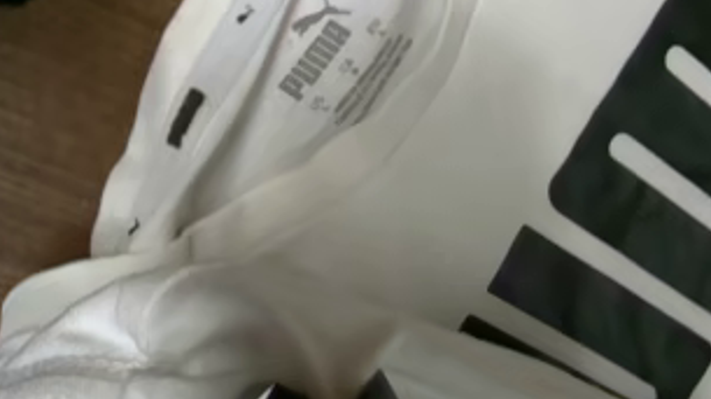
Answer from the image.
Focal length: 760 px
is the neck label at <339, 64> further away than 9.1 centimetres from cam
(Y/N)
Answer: Y
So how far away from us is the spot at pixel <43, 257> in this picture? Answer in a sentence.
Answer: In this image, the depth of the spot at pixel <43, 257> is roughly 18.4 centimetres.
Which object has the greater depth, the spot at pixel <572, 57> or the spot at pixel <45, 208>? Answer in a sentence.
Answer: Of the two, the spot at pixel <572, 57> and the spot at pixel <45, 208>, the farther is the spot at pixel <572, 57>.
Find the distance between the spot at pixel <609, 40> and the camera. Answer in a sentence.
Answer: Measured from the camera, the spot at pixel <609, 40> is 21.0 centimetres away.
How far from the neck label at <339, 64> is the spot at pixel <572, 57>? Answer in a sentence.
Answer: distance from the spot at pixel <572, 57> to the neck label at <339, 64> is roughly 6.7 centimetres
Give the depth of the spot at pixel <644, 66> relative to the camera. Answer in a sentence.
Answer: The camera's distance to the spot at pixel <644, 66> comes out to 21.4 centimetres.
